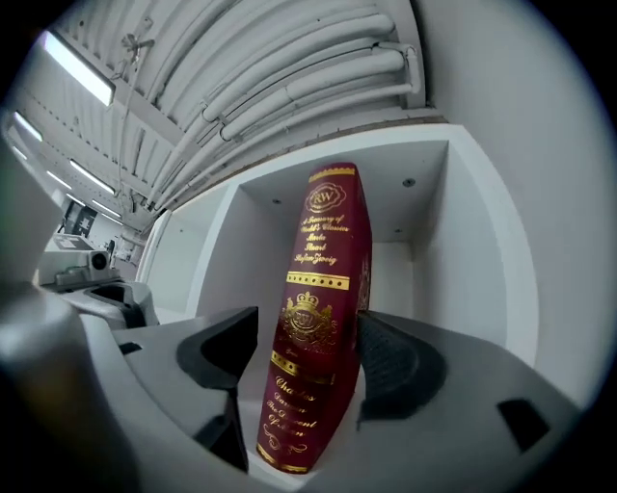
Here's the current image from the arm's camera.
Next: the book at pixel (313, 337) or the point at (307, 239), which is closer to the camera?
The book at pixel (313, 337)
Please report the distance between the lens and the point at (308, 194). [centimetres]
13.7 centimetres
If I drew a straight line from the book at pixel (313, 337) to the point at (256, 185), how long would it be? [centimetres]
19.8 centimetres
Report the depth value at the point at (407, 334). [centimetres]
4.8 centimetres
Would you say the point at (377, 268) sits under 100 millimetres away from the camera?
No
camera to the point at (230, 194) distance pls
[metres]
0.198 metres
